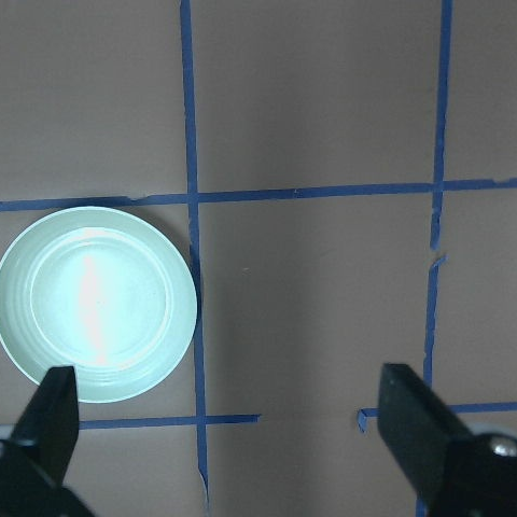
the plate at [93, 305] side-to-side offset - Left: 11.7cm.
the plate at [93, 305] z-depth - 50.7cm.
